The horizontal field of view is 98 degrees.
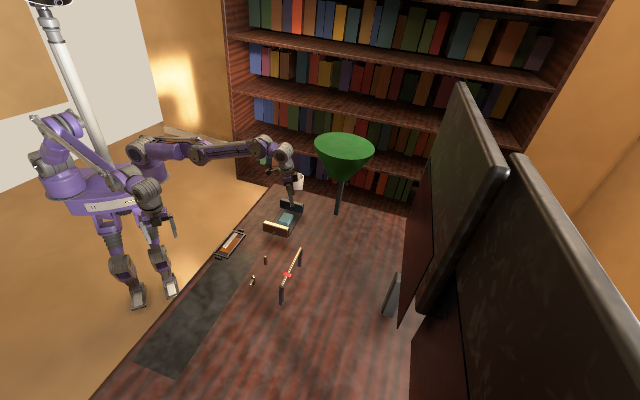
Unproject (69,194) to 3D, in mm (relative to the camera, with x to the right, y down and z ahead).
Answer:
(-1151, -25, 1291)

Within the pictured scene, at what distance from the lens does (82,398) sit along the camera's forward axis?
55.93 inches

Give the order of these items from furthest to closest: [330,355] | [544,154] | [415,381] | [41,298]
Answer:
[544,154] > [41,298] > [330,355] > [415,381]

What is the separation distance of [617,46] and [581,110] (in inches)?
18.88

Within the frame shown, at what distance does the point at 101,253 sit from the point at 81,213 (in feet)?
3.334

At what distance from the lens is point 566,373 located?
235mm

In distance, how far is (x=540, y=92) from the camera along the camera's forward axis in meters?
2.043

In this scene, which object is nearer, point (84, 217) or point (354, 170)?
point (354, 170)

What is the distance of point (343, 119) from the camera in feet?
9.035

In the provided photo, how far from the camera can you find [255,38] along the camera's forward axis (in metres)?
2.279

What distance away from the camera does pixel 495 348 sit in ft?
1.138

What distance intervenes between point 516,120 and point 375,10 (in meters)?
1.446

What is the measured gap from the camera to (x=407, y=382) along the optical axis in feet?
2.958

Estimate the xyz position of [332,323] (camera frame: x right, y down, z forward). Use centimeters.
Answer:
(4.6, 45.6, 103.7)

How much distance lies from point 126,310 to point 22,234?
1.252 m

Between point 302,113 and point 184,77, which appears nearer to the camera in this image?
point 302,113

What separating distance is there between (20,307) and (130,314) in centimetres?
66.7

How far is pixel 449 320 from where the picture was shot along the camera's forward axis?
510mm

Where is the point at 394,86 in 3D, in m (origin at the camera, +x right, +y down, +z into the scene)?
(0.638, -0.972, 2.405)

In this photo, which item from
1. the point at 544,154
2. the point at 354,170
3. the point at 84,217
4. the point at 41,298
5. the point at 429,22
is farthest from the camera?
the point at 544,154

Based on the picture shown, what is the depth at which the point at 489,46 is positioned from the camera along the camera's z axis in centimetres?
230.6

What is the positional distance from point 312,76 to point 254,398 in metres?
2.467
